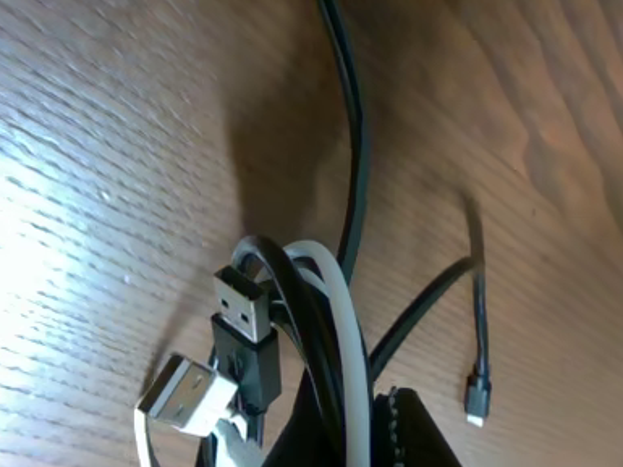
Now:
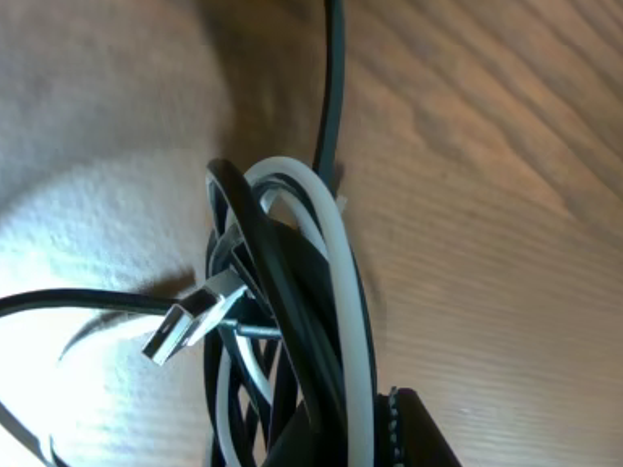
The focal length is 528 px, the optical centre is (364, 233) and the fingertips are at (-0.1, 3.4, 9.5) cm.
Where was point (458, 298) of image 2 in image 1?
[502, 340]
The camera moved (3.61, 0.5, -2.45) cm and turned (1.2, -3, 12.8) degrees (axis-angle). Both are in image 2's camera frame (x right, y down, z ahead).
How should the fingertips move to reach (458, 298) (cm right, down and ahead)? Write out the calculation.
Match in image 1: (502, 340)
Lens distortion: small
Without the rotation = (502, 340) rotated by (-1.2, 3, -12.8) degrees = (554, 316)
Parallax in x = 554 - 458 = 96 px
Pixels from centre = 554 - 364 = 190 px
Depth = (focal length * move right - pixels from centre * move ahead) / parallax = (528 * 3.61 - 190 * (-2.45)) / 96 = (1906.08 - (-465.5)) / 96 = 2371.58 / 96 = 24.7 cm
Right of the camera = (x - centre x) * depth / focal length = (458 - 364) * 24.7 / 528 = 4.4 cm
Down from the camera = (y - centre y) * depth / focal length = (298 - 233) * 24.7 / 528 = 3.0 cm
From the fingertips = (right, down, depth) - fingertips = (4.4, 3.0, 24.7) - (-0.1, 3.4, 9.5) = (4.5, -0.4, 15.2) cm
Would the fingertips close on that exact spot? no
